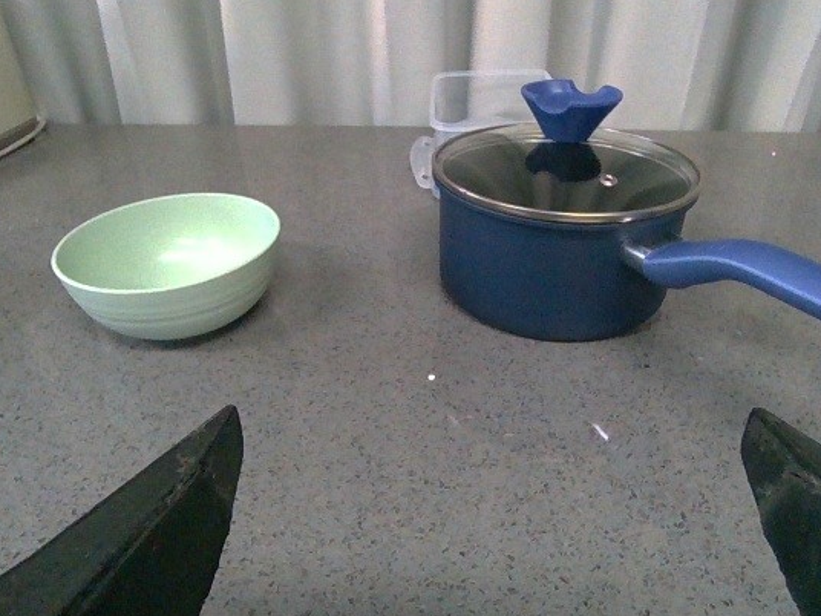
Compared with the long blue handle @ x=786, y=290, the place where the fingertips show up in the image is lower.
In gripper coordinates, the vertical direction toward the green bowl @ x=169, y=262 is down.
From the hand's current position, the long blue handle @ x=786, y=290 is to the right.
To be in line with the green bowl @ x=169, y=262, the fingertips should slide 19.6 cm left.
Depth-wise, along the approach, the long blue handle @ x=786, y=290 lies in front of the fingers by 15.2 cm.
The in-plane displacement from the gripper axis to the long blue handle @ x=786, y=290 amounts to 14.6 cm right and 6.3 cm down.
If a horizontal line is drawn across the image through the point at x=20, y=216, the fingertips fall below it.
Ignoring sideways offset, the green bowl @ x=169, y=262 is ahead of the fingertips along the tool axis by 30.9 cm.
